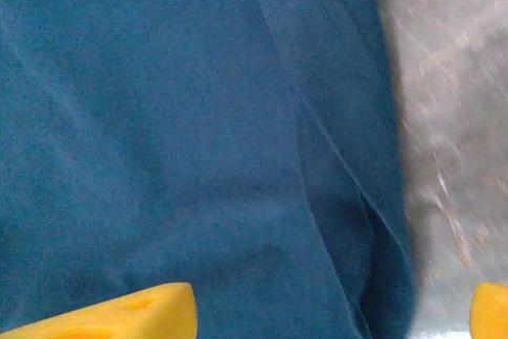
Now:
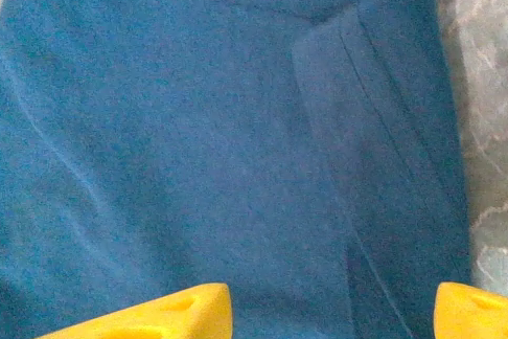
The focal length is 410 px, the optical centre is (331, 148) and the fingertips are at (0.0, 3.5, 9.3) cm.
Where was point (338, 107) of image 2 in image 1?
[287, 4]
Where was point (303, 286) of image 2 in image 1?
[263, 170]
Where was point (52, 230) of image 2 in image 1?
[33, 154]
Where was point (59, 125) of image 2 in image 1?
[40, 51]
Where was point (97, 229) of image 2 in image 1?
[76, 147]
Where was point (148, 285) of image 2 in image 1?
[127, 196]
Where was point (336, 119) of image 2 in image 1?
[286, 16]
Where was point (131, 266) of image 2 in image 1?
[110, 179]
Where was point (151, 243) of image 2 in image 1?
[127, 154]
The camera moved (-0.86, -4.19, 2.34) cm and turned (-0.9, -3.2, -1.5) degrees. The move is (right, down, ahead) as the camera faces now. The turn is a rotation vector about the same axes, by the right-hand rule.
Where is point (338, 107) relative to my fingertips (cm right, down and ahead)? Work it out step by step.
In image 1: (287, 4)
Lens distortion: small
With the camera's turn undone = (287, 4) rotated by (0.9, 3.2, 1.5) degrees = (314, -3)
Parallax in y = -3 − 107 = -110 px
Pixels from centre = -3 − 148 = -151 px
Depth = (focal length × move down − pixels from centre × move ahead) ÷ parallax = (410 × (-4.19) − (-151) × 2.34) ÷ (-110) = (-1717.9 − (-353.34)) ÷ (-110) = -1364.56 ÷ (-110) = 12.4 cm
Right of the camera = (x − centre x) × depth ÷ focal length = (338 − 331) × 12.4 ÷ 410 = 0.2 cm
Down from the camera = (y − centre y) × depth ÷ focal length = (107 − 148) × 12.4 ÷ 410 = -1.2 cm
From the fingertips = (right, down, depth) − fingertips = (0.2, -1.2, 12.4) − (0.0, 3.5, 9.3) = (0.2, -4.7, 3.1) cm
Between the fingers? no
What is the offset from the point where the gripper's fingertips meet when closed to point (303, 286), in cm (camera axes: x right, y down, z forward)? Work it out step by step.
In image 1: (263, 170)
Lens distortion: small
With the camera's turn undone = (263, 170) rotated by (0.9, 3.2, 1.5) degrees = (286, 162)
Parallax in y = 162 − 286 = -124 px
Pixels from centre = 162 − 148 = 14 px
Depth = (focal length × move down − pixels from centre × move ahead) ÷ parallax = (410 × (-4.19) − 14 × 2.34) ÷ (-124) = (-1717.9 − 32.76) ÷ (-124) = -1750.66 ÷ (-124) = 14.1 cm
Right of the camera = (x − centre x) × depth ÷ focal length = (303 − 331) × 14.1 ÷ 410 = -1.0 cm
Down from the camera = (y − centre y) × depth ÷ focal length = (286 − 148) × 14.1 ÷ 410 = 4.7 cm
From the fingertips = (right, down, depth) − fingertips = (-1.0, 4.7, 14.1) − (0.0, 3.5, 9.3) = (-1.0, 1.2, 4.8) cm
Between the fingers? no
